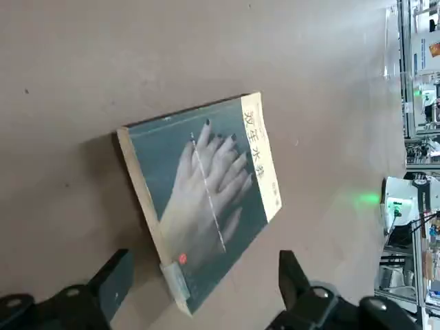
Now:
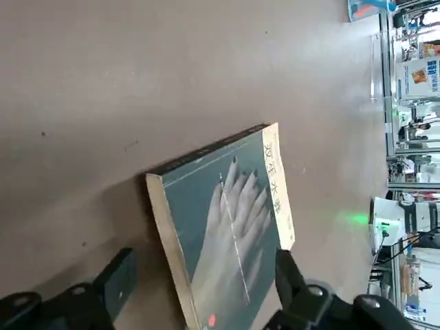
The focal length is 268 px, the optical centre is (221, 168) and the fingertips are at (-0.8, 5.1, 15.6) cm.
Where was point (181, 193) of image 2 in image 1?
[150, 145]
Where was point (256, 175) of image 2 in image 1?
[234, 139]
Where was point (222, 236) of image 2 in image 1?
[194, 188]
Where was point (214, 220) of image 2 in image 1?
[185, 173]
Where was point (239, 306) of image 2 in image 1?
[214, 253]
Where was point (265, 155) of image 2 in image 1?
[245, 122]
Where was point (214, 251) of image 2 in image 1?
[184, 200]
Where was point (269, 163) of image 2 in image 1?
[251, 130]
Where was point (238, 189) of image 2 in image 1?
[212, 149]
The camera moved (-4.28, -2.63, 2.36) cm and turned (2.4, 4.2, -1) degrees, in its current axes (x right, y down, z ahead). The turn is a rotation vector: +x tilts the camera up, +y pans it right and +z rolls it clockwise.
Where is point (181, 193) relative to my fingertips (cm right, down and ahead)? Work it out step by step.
Match in image 1: (150, 145)
Lens distortion: small
Corrected for the turn = (150, 145) rotated by (-2.4, -4.2, 1) degrees = (129, 154)
Parallax in x = 129 − 181 = -52 px
Pixels from centre = 129 − 221 = -92 px
Depth = (focal length × move right − pixels from centre × move ahead) ÷ parallax = (268 × (-4.28) − (-92) × 2.36) ÷ (-52) = (-1147.04 − (-217.12)) ÷ (-52) = -929.92 ÷ (-52) = 17.9 cm
Right of the camera = (x − centre x) × depth ÷ focal length = (181 − 221) × 17.9 ÷ 268 = -2.7 cm
Down from the camera = (y − centre y) × depth ÷ focal length = (193 − 168) × 17.9 ÷ 268 = 1.7 cm
Offset = (right, down, depth) − fingertips = (-2.7, 1.7, 17.9) − (-0.8, 5.1, 15.6) = (-1.9, -3.4, 2.3) cm
Between the fingers? no
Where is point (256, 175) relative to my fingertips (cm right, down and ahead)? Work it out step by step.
Match in image 1: (234, 139)
Lens distortion: small
Corrected for the turn = (234, 139) rotated by (-2.4, -4.2, 1) degrees = (215, 150)
Parallax in x = 215 − 256 = -41 px
Pixels from centre = 215 − 221 = -6 px
Depth = (focal length × move right − pixels from centre × move ahead) ÷ parallax = (268 × (-4.28) − (-6) × 2.36) ÷ (-41) = (-1147.04 − (-14.16)) ÷ (-41) = -1132.88 ÷ (-41) = 27.6 cm
Right of the camera = (x − centre x) × depth ÷ focal length = (256 − 221) × 27.6 ÷ 268 = 3.6 cm
Down from the camera = (y − centre y) × depth ÷ focal length = (175 − 168) × 27.6 ÷ 268 = 0.7 cm
Offset = (right, down, depth) − fingertips = (3.6, 0.7, 27.6) − (-0.8, 5.1, 15.6) = (4.4, -4.4, 12.0) cm
Between the fingers? no
